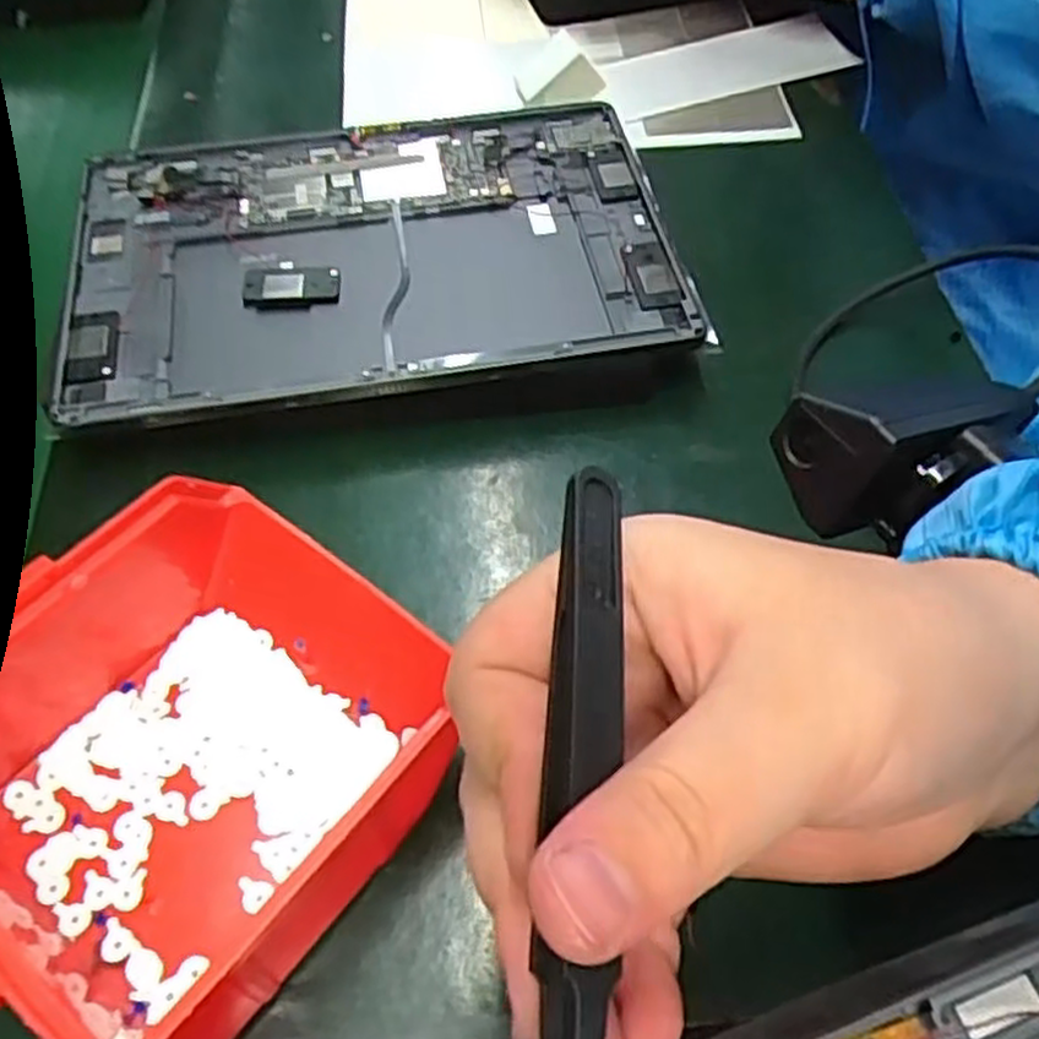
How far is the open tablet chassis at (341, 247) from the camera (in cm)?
39.3
